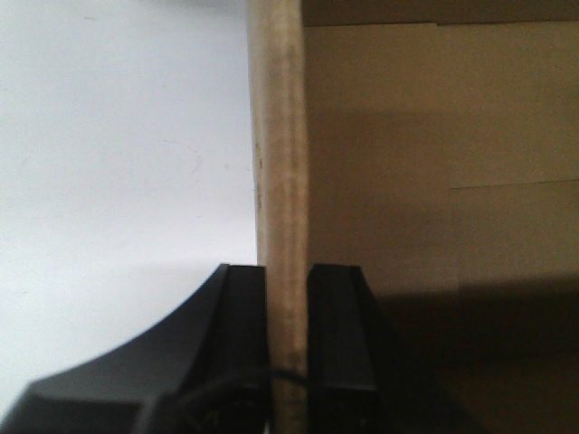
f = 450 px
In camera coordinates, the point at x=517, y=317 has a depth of 32.8 centimeters.
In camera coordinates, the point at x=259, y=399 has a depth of 7.8 centimeters.
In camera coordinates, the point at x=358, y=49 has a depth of 33.7 centimeters.
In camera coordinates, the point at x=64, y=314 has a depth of 36.3 centimeters.
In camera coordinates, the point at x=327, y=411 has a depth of 7.2 centimeters.
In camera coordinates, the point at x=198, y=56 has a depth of 42.5 centimeters.
